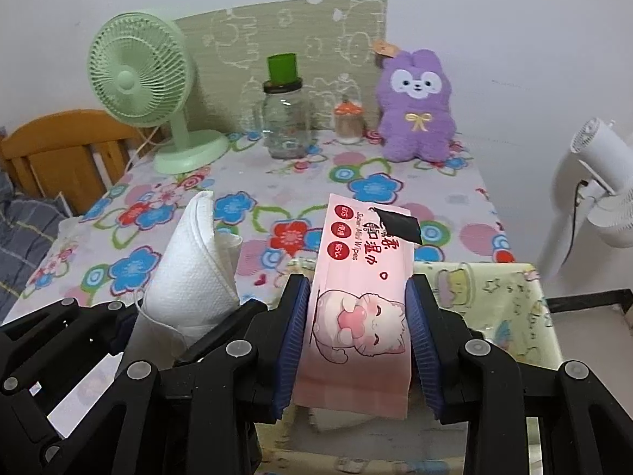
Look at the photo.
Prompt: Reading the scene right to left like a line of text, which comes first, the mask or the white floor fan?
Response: the white floor fan

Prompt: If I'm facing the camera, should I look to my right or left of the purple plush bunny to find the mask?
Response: right

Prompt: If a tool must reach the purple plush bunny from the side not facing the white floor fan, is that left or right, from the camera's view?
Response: left

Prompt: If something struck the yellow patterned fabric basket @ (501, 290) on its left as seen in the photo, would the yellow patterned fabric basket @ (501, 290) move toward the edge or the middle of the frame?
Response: the edge

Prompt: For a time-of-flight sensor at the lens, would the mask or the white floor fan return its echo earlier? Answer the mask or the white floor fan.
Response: the mask

